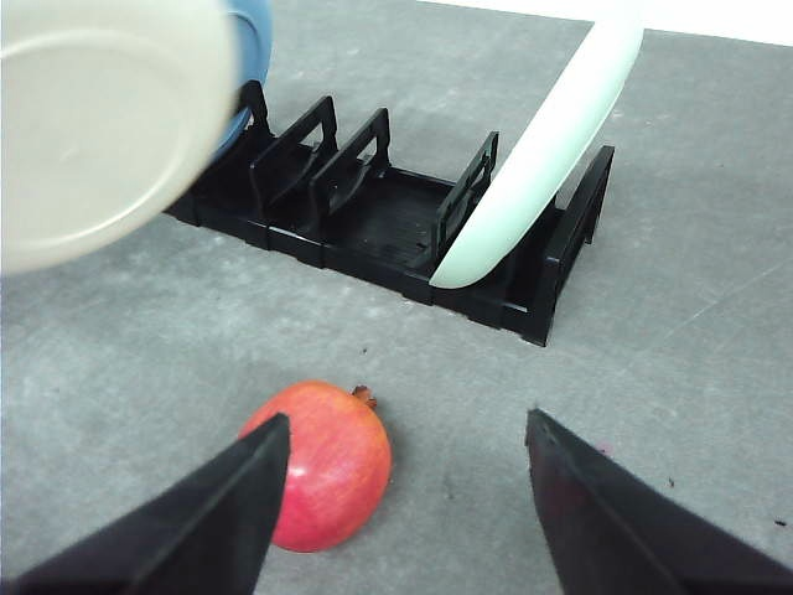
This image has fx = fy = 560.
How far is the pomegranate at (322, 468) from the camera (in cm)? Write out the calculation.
Physical size ≈ 7.7 cm
Edge pixels: (296, 383), (345, 539)
Apparent size = √((345 − 296)² + (539 − 383)²) = 164 px
Depth = focal length × physical size ÷ apparent size = 560 × 7.7 ÷ 164 = 26.3 cm
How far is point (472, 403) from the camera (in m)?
0.340
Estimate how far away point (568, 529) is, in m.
0.100
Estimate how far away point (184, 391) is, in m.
0.361
